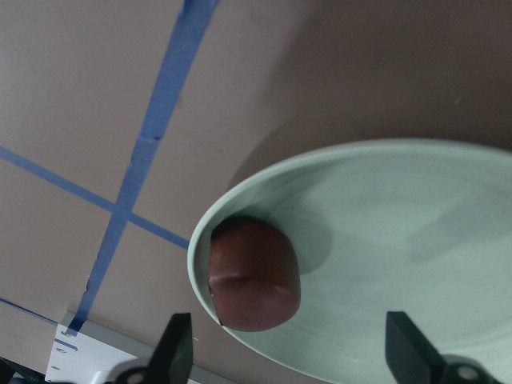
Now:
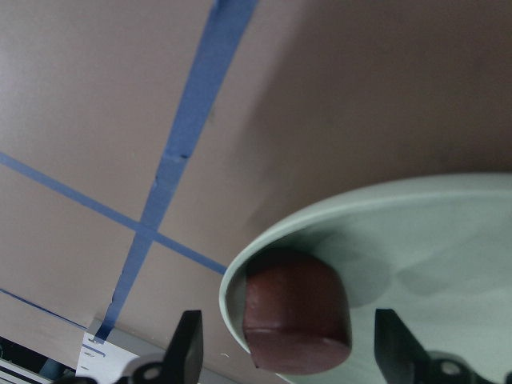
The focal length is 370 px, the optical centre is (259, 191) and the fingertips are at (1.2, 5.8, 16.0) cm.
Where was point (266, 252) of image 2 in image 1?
[227, 220]
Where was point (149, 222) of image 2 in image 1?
[124, 203]
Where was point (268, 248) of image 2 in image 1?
[230, 216]
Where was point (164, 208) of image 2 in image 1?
[138, 188]
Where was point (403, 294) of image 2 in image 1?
[343, 256]
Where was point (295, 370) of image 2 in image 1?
[253, 322]
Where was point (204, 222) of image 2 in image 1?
[174, 199]
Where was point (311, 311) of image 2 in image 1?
[263, 264]
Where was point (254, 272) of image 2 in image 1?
[217, 235]
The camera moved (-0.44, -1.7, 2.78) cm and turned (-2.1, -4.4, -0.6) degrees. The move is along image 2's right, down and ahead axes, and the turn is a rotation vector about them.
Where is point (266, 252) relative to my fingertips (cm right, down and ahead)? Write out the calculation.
Match in image 1: (227, 220)
Lens distortion: small
Corrected for the turn = (227, 220) rotated by (2.1, 4.4, 0.6) degrees = (255, 206)
Parallax in y = 206 - 252 = -46 px
Pixels from centre = 206 - 191 = 15 px
Depth = (focal length * move down - pixels from centre * move ahead) / parallax = (370 * (-1.7) - 15 * 2.78) / (-46) = (-629 - 41.7) / (-46) = -670.7 / (-46) = 14.6 cm
Right of the camera = (x - centre x) * depth / focal length = (266 - 259) * 14.6 / 370 = 0.3 cm
Down from the camera = (y - centre y) * depth / focal length = (252 - 191) * 14.6 / 370 = 2.4 cm
Offset = (right, down, depth) - fingertips = (0.3, 2.4, 14.6) - (1.2, 5.8, 16.0) = (-0.9, -3.4, -1.4) cm
Would the fingertips close on that exact spot? no
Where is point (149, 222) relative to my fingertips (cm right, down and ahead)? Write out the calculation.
Match in image 1: (124, 203)
Lens distortion: small
Corrected for the turn = (124, 203) rotated by (2.1, 4.4, 0.6) degrees = (155, 188)
Parallax in y = 188 - 222 = -34 px
Pixels from centre = 188 - 191 = -3 px
Depth = (focal length * move down - pixels from centre * move ahead) / parallax = (370 * (-1.7) - (-3) * 2.78) / (-34) = (-629 - (-8.34)) / (-34) = -620.66 / (-34) = 18.3 cm
Right of the camera = (x - centre x) * depth / focal length = (149 - 259) * 18.3 / 370 = -5.4 cm
Down from the camera = (y - centre y) * depth / focal length = (222 - 191) * 18.3 / 370 = 1.5 cm
Offset = (right, down, depth) - fingertips = (-5.4, 1.5, 18.3) - (1.2, 5.8, 16.0) = (-6.6, -4.3, 2.3) cm
Would the fingertips close on that exact spot? no
